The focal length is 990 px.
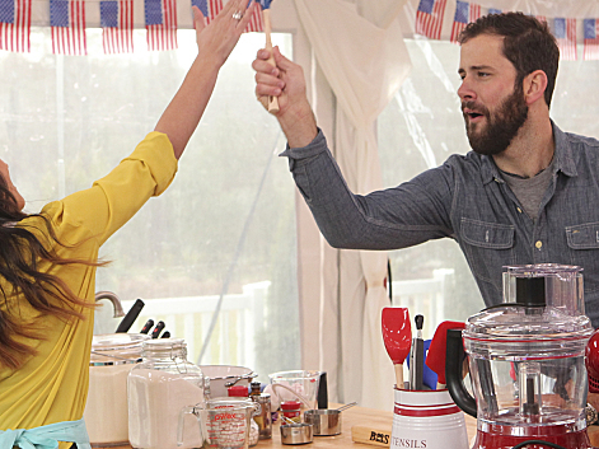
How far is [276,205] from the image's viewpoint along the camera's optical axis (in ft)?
14.7

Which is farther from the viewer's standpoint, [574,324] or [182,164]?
[182,164]

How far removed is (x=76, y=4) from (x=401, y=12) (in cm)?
151

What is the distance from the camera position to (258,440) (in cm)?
233

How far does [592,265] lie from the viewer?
2.29 meters

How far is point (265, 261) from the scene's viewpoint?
4.46 metres

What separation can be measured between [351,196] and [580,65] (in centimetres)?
349

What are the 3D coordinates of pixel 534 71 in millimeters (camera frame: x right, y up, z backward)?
(560, 363, -2377)

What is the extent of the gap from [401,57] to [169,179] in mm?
2834

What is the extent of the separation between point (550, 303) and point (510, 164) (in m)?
0.73

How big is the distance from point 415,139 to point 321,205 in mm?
2666

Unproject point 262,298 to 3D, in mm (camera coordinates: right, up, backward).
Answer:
(-166, -331, -4452)

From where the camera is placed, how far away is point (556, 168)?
7.53 feet

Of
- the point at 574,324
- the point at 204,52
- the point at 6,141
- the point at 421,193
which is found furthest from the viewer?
the point at 6,141

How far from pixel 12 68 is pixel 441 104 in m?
2.13

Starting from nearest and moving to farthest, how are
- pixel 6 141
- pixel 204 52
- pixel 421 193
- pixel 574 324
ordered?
pixel 574 324
pixel 204 52
pixel 421 193
pixel 6 141

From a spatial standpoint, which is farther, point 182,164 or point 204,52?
point 182,164

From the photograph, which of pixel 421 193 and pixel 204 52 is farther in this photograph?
pixel 421 193

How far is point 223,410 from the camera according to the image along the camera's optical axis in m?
2.13

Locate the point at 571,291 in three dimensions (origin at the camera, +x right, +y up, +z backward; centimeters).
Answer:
(47, -12, -173)

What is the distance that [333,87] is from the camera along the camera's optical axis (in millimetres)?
4409

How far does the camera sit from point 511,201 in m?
2.34

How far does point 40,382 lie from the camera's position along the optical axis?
1681 mm
